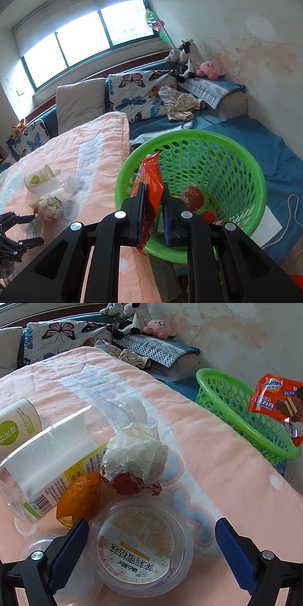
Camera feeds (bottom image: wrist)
Q: how far apart the spot at pixel <175, 407> and the tub near <141, 549>
A: It's about 203 mm.
Q: Distance from the spot at pixel <142, 603> to the spot at pixel <172, 488>?
A: Just about 110 mm.
Q: How far back is the spot at pixel <172, 488> relative to the spot at pixel <154, 589>, as seen by the camera?
A: by 79 mm
